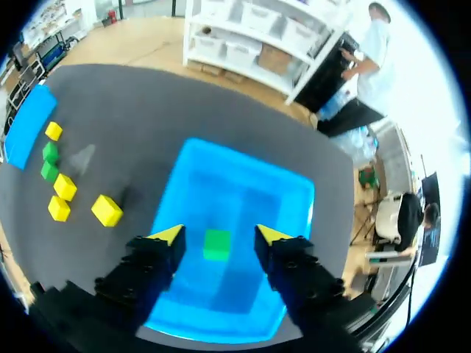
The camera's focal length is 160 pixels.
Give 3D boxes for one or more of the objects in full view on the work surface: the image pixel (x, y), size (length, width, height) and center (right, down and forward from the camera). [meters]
- yellow cube: [104, 208]; [0.040, 0.036, 0.031]; [-0.177, 0.052, 0.163] m

